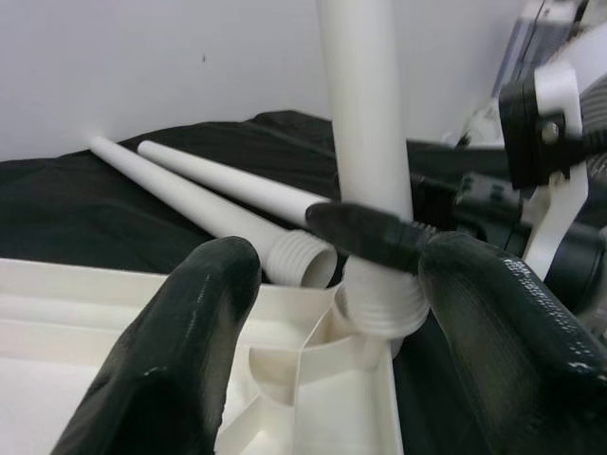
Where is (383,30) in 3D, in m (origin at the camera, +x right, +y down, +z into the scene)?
(0.033, -0.087, 0.170)

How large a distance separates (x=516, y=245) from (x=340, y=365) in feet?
0.42

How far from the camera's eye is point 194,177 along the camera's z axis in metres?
0.54

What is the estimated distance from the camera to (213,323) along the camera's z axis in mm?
67

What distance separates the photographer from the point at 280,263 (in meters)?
0.32

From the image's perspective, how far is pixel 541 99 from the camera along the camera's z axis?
15.4cm

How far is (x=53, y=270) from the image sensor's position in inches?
11.06

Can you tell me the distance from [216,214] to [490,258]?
347 millimetres

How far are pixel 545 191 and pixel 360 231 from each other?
8.2 centimetres

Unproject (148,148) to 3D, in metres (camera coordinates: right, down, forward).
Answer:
(-0.244, -0.121, 0.586)

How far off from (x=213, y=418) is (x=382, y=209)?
0.445ft

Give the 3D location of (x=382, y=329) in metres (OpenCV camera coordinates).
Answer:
(0.041, 0.057, 0.214)

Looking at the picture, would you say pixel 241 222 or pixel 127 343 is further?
pixel 241 222

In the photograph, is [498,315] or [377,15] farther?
[377,15]

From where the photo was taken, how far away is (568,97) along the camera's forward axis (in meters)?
0.15

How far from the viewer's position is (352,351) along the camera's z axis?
0.24 meters

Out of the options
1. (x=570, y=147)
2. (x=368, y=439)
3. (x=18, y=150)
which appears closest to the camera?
(x=570, y=147)

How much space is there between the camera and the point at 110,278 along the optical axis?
28.2cm

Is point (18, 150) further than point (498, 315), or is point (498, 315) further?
point (18, 150)

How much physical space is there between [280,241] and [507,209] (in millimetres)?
187

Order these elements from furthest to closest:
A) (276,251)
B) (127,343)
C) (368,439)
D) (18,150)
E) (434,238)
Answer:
(18,150) → (276,251) → (368,439) → (434,238) → (127,343)

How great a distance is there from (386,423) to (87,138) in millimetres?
533

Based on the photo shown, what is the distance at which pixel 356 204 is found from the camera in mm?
182
